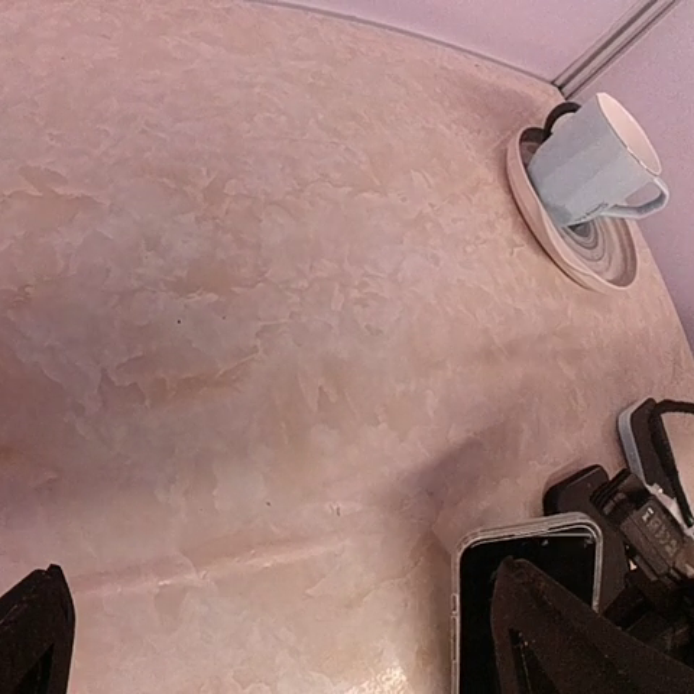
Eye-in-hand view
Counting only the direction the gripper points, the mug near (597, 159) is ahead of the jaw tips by 28 centimetres.
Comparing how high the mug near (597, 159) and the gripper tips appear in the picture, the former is higher.
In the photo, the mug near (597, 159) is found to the right of the gripper.
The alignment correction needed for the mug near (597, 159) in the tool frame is 25 centimetres right and 8 centimetres up.
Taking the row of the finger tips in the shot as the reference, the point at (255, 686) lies below it.
